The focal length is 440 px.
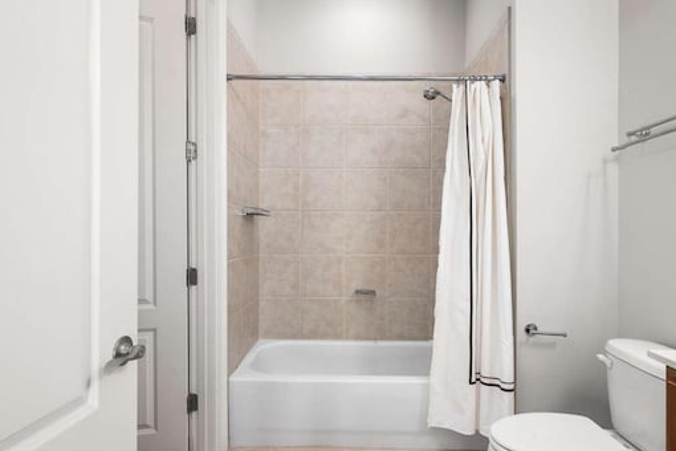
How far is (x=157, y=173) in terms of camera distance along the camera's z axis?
2.04 meters

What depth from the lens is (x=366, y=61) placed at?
299 centimetres

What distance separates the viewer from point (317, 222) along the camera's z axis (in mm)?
2977

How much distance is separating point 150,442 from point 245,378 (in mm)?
497

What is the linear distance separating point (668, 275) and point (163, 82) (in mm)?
2249

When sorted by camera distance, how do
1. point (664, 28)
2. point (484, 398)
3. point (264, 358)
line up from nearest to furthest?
point (664, 28) < point (484, 398) < point (264, 358)

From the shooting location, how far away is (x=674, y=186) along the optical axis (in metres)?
1.60

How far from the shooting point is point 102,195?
0.86 meters

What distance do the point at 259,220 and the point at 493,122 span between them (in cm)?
160

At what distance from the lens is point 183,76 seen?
2.05 m

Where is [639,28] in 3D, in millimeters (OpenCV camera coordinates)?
(1260, -821, 1815)

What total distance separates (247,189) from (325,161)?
0.61 m

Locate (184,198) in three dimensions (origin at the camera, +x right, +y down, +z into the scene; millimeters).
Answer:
(-699, -123, 2041)

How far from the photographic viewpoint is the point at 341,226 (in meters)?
2.97

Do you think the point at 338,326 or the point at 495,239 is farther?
the point at 338,326

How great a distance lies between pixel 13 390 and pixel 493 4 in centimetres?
257

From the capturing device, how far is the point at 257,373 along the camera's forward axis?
2.35m

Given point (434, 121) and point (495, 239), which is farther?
point (434, 121)

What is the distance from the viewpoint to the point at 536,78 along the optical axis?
6.52 feet

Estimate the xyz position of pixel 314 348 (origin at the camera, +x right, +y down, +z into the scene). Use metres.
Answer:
(-0.15, 0.81, 2.89)

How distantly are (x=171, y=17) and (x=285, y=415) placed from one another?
6.47ft

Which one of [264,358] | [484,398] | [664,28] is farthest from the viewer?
[264,358]
